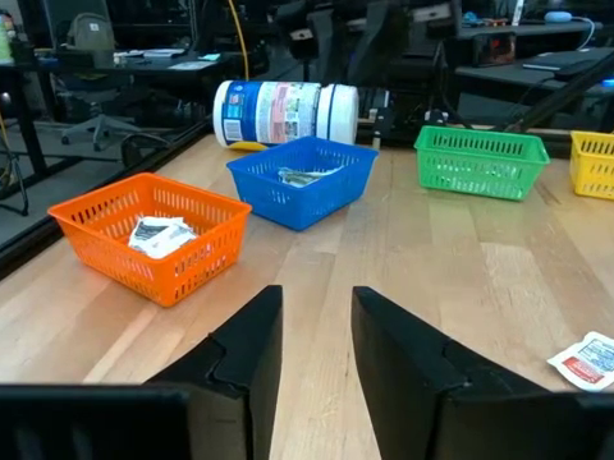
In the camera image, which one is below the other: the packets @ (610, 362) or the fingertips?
the packets @ (610, 362)
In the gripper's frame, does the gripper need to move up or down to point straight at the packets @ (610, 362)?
down
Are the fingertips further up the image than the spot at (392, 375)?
yes
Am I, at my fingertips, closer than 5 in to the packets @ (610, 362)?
no
